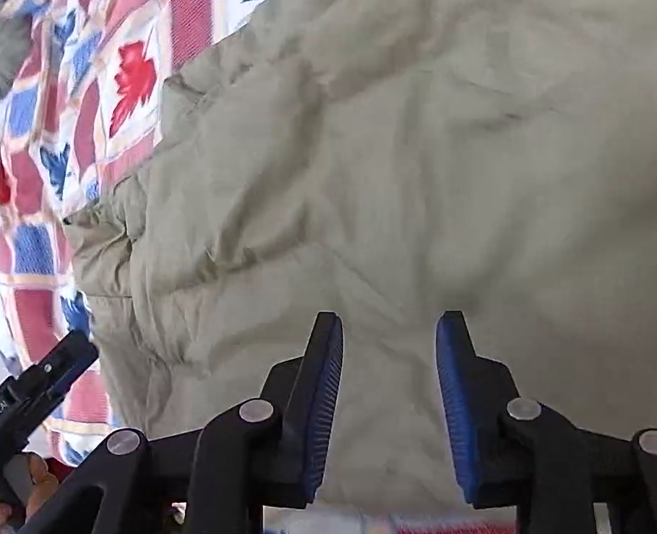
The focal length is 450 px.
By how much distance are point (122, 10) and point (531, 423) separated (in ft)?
2.204

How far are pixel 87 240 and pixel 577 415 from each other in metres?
0.466

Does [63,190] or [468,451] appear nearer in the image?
[468,451]

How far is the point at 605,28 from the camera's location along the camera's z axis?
5.11 inches

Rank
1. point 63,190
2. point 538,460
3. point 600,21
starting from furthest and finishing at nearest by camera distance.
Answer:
1. point 63,190
2. point 600,21
3. point 538,460

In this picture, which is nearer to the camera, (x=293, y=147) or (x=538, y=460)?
(x=538, y=460)

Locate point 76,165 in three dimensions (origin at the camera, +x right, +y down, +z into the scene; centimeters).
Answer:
(-41.3, -14.9, 62.4)

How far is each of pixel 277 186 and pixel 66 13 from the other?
30.58 inches

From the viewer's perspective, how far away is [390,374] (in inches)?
8.48

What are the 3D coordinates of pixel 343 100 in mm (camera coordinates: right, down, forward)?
(7, -87, 222)

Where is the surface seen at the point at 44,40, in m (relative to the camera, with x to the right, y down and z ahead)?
(-0.595, -0.426, 0.678)

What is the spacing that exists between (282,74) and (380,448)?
8.64 inches

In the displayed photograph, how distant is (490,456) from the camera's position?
65mm

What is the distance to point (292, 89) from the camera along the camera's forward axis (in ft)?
0.812

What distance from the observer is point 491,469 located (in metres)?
0.063

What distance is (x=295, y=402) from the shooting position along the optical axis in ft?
0.267

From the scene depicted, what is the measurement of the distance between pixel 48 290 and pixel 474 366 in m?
0.836

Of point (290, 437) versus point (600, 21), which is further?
point (600, 21)

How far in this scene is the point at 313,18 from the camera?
229 mm

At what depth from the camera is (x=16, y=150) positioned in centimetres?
68.8

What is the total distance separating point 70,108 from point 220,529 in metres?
0.790

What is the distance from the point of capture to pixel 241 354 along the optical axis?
0.943 feet

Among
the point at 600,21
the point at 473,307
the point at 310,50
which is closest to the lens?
the point at 600,21
